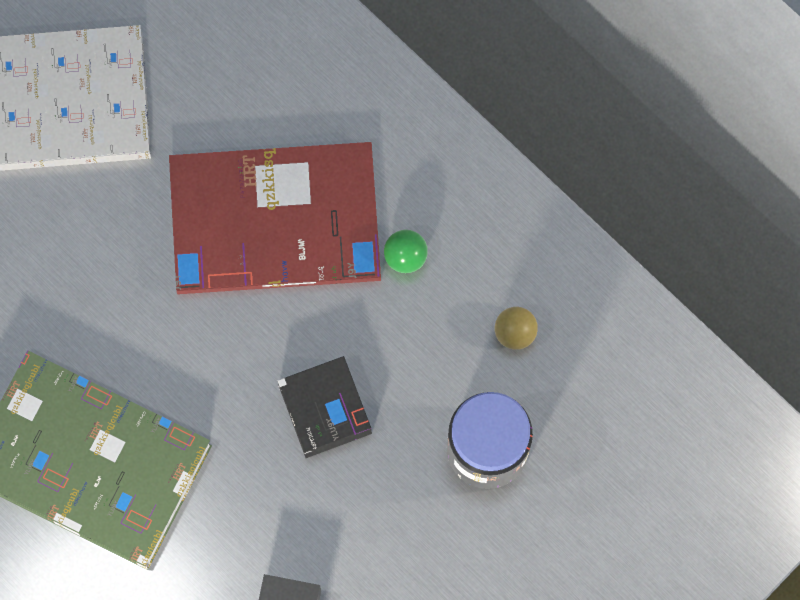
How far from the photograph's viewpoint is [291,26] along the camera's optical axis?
3074 millimetres

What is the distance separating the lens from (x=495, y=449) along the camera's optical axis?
286.8 cm

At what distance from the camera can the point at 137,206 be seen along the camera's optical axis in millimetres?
3034

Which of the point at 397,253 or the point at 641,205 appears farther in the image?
the point at 641,205

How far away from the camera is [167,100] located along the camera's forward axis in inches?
120.37

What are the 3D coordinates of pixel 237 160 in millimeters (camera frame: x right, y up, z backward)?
(-163, 140, -3028)

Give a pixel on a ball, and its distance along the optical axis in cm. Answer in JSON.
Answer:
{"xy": [516, 328], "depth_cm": 296.6}

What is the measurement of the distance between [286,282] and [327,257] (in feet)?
0.158

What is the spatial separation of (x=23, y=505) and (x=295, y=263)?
1.181 feet

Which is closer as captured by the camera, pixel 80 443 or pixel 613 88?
pixel 80 443

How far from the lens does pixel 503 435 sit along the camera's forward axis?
2870 millimetres

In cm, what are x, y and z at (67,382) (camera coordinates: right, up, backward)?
(-32.7, -8.1, -296.3)

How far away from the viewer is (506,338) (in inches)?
117.01

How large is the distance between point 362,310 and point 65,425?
0.317 m

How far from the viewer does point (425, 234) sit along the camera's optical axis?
3029 mm

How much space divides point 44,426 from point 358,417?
1.010 ft

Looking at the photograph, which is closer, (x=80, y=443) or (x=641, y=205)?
(x=80, y=443)

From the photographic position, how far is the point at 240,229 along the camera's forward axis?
3013 millimetres
